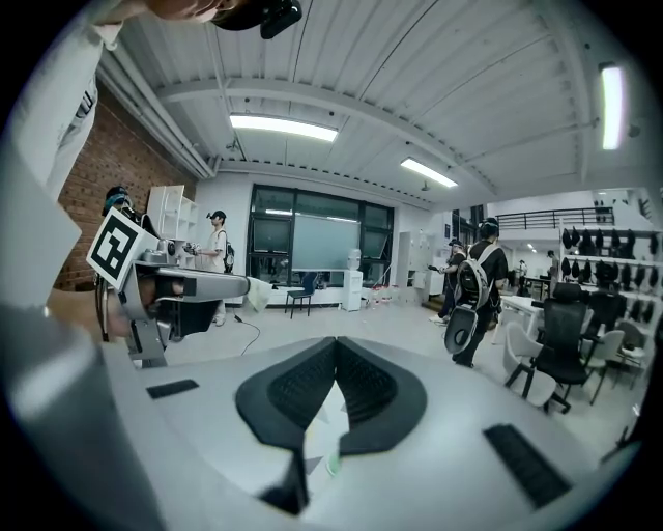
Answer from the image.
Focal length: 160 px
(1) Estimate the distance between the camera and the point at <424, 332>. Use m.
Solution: 2.31 m
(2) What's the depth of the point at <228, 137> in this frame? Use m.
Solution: 1.80 m
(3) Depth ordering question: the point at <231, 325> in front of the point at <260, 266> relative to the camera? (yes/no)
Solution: yes
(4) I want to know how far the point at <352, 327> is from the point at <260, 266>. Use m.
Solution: 2.31 m
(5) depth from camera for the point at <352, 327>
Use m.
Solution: 2.48 m
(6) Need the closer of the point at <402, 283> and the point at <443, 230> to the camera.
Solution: the point at <402, 283>
